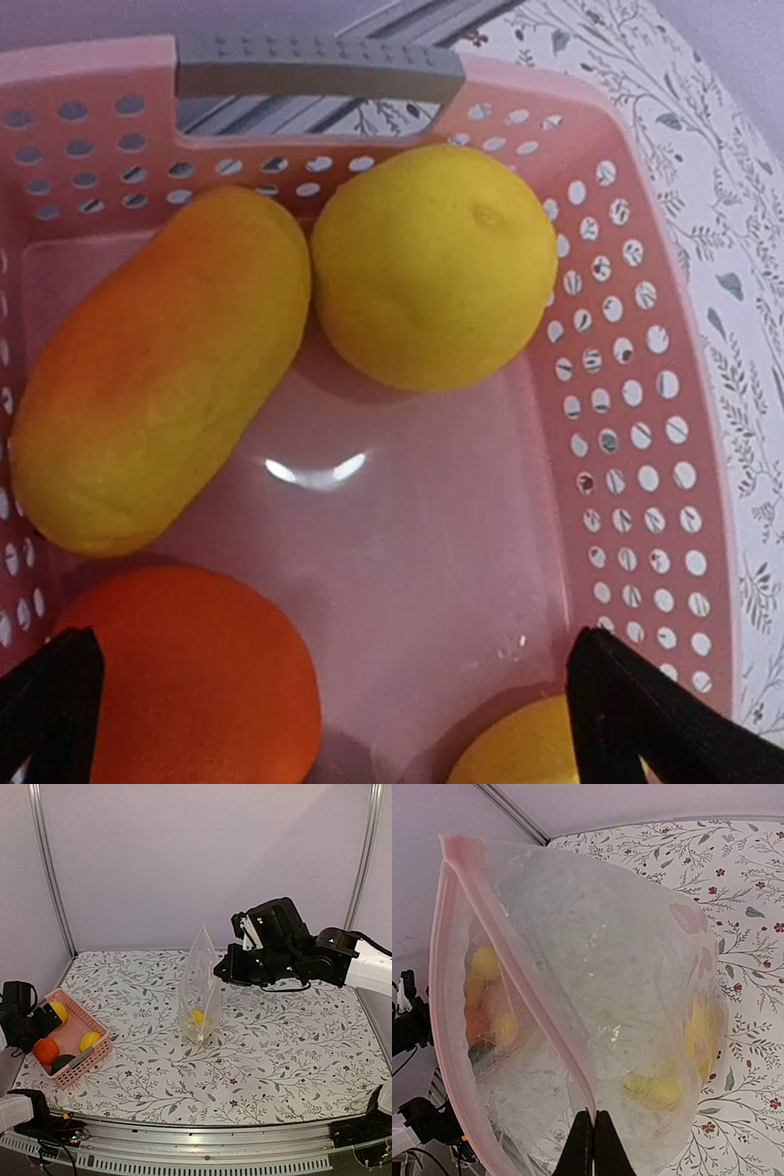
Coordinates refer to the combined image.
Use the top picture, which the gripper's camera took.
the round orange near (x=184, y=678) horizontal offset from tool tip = left 3.3 centimetres
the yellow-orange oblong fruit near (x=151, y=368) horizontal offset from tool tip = left 4.3 centimetres
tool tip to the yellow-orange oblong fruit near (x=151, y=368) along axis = 5.2 centimetres
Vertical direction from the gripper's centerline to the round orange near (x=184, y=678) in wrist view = down
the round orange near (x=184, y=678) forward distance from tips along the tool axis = 0.8 centimetres
